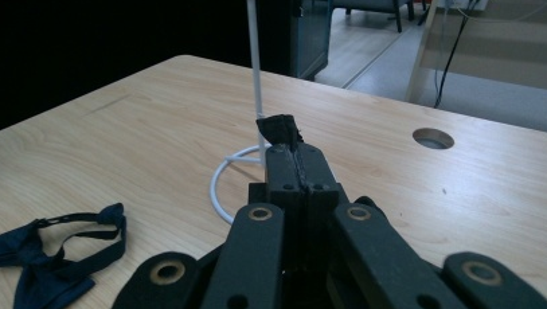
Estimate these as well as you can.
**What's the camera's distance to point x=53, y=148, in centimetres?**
Roughly 38.9 centimetres

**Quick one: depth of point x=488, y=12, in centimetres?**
Roughly 115.7 centimetres

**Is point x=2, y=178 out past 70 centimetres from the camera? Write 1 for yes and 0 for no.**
0

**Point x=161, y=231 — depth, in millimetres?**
Roughly 276 millimetres

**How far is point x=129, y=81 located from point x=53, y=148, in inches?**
Roughly 8.6 inches

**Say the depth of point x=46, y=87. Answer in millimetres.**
Roughly 1008 millimetres

